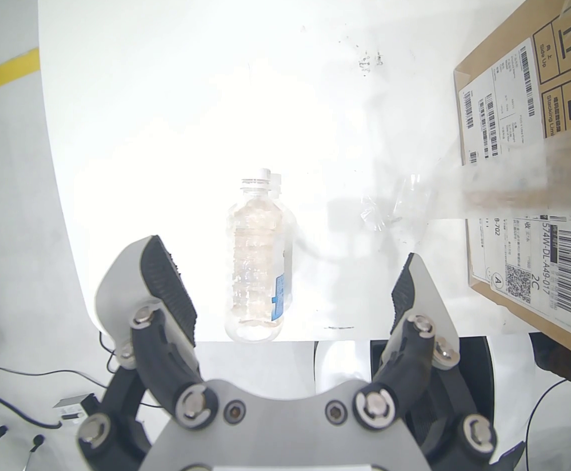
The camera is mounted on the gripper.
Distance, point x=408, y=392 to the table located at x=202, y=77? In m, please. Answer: ~0.329 m
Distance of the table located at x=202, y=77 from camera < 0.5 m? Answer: yes
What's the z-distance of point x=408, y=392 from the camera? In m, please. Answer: ~0.062 m
